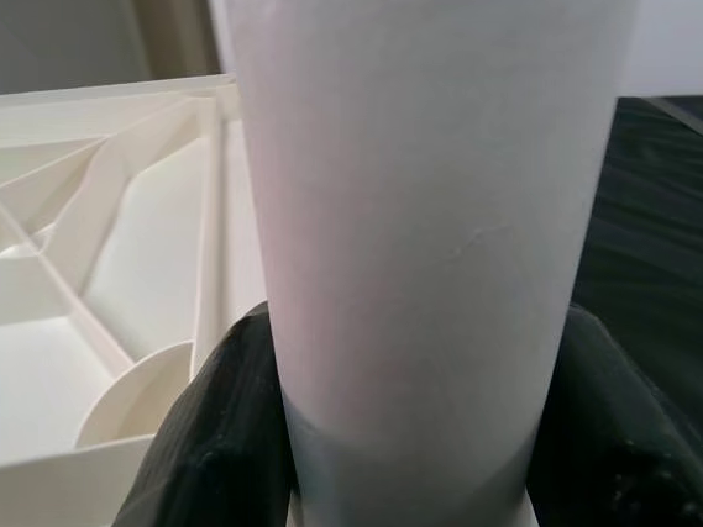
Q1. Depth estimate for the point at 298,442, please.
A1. Approximately 6.4 cm.

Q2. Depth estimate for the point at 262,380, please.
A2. Approximately 6.1 cm.

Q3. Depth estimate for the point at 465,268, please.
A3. Approximately 5.2 cm.

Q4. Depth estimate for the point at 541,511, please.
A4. Approximately 6.3 cm.

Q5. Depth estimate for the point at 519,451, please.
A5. Approximately 6.0 cm.

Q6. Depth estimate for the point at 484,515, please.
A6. Approximately 6.2 cm.

